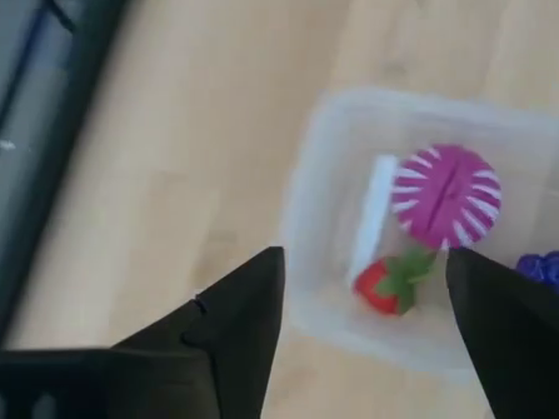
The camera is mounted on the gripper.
(1) The striped magenta fruit at (x=447, y=185): how wide, in inches?
Solution: 2
